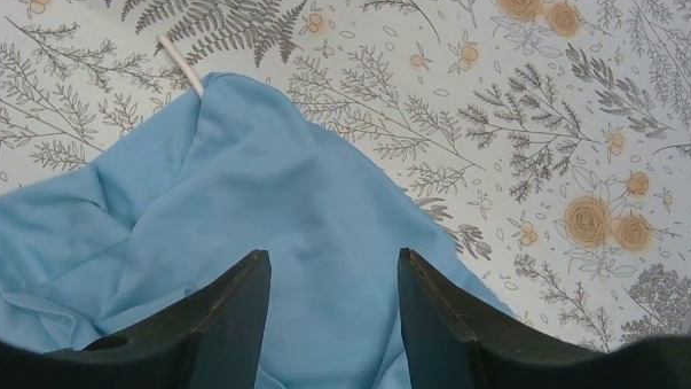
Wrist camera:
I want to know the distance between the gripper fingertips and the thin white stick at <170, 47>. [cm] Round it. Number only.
21

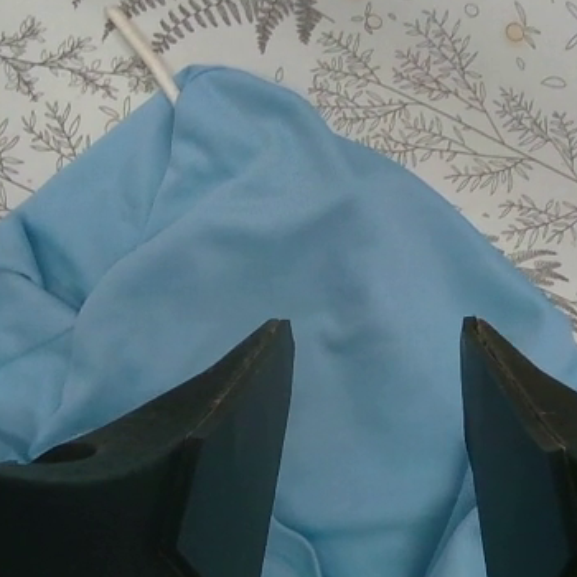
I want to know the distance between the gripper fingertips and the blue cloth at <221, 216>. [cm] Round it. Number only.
13

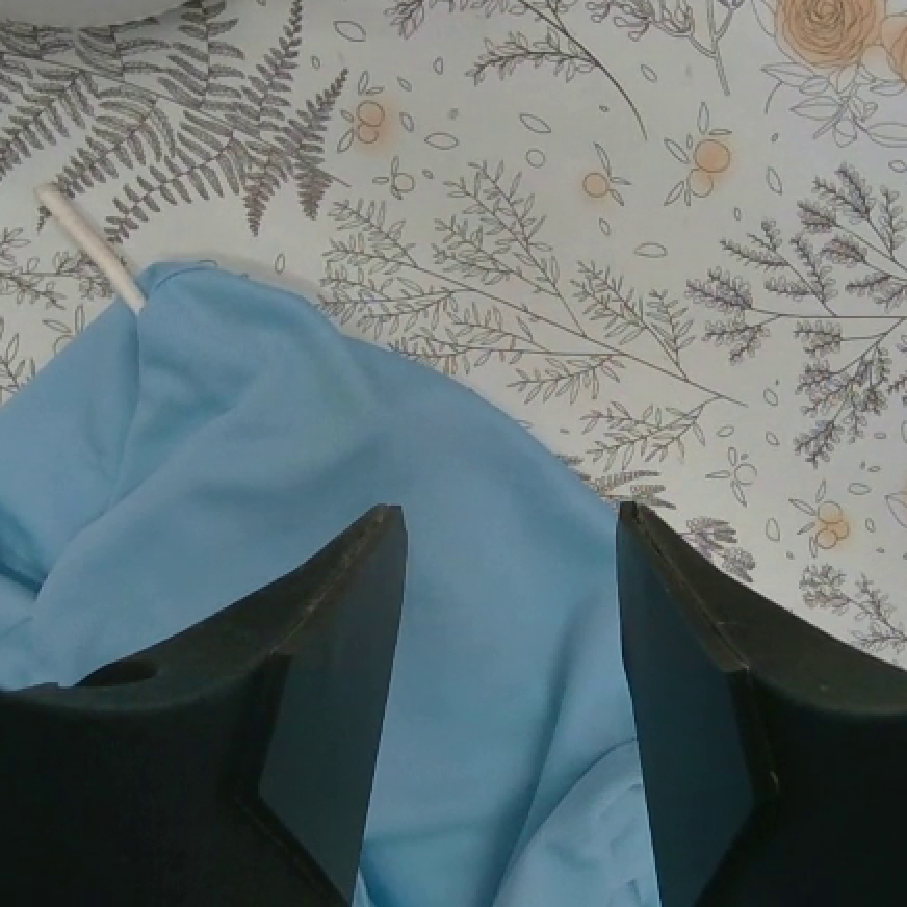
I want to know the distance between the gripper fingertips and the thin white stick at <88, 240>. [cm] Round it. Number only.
18

